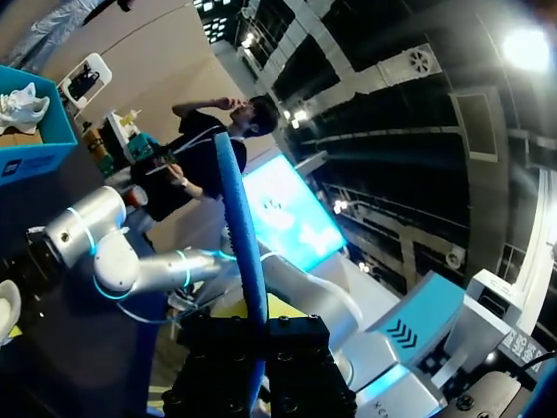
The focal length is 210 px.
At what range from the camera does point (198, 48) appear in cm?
182.6

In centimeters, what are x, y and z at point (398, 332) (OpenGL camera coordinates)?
(125.5, -122.9, -162.5)

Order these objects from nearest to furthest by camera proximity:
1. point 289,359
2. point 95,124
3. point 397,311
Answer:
point 289,359 → point 95,124 → point 397,311

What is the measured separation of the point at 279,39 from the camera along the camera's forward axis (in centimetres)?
438.1

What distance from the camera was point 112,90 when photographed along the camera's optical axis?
1507 millimetres

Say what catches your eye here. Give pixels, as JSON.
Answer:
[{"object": "insole", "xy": [239, 229]}]

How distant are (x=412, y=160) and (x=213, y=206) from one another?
414.3 centimetres

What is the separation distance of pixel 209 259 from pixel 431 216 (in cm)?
513.6

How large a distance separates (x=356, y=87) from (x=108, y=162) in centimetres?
465.9

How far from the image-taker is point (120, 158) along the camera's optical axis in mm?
1341

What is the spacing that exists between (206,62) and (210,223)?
1.912 metres

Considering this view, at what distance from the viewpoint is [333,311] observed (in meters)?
0.301

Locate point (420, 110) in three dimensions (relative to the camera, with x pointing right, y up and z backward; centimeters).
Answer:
(274.5, 186.5, -303.2)

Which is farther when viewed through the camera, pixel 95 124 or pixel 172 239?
pixel 172 239

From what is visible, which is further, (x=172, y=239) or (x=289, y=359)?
(x=172, y=239)

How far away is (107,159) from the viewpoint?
1.247 meters

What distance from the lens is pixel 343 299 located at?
1.027ft

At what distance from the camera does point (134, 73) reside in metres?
1.557
